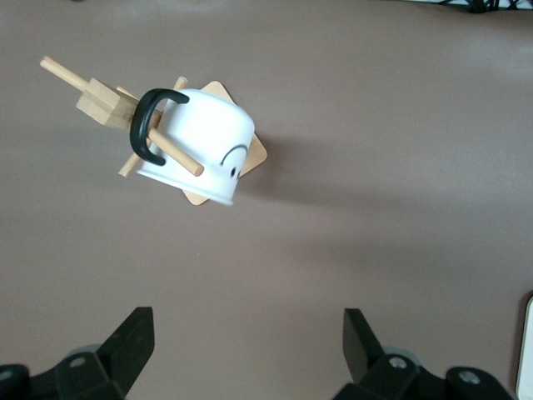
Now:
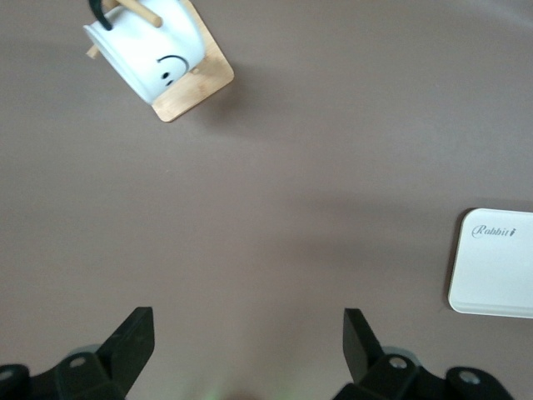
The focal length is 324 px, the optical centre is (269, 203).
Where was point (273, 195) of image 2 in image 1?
[311, 278]
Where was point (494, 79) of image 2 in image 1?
out of view
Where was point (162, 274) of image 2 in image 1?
[194, 363]
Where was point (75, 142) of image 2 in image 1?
[105, 226]
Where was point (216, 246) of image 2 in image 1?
[251, 333]
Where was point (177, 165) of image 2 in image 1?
[209, 248]
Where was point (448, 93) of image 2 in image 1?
[501, 165]
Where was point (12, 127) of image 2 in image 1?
[44, 213]
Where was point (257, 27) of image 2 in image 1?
[291, 105]
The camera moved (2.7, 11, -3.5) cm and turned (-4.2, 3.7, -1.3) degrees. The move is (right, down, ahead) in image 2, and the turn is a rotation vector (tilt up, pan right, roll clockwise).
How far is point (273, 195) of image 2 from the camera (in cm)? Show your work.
Same point in image 1: (311, 278)
Lens distortion: small
Without the rotation = (311, 278) rotated by (4.2, -3.7, 1.3) degrees = (288, 254)
Disparity in y = 254 − 195 = 59 px
Pixels from centre = 254 − 203 = 51 px
Depth = (focal length × move down − pixels from centre × move ahead) / disparity = (324 × 11 − 51 × (-3.5)) / 59 = (3564 − (-178.5)) / 59 = 3742.5 / 59 = 63.4 cm
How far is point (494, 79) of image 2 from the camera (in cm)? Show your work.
Same point in image 1: out of view, so can't triangulate
Estimated depth ≈ 60.0 cm
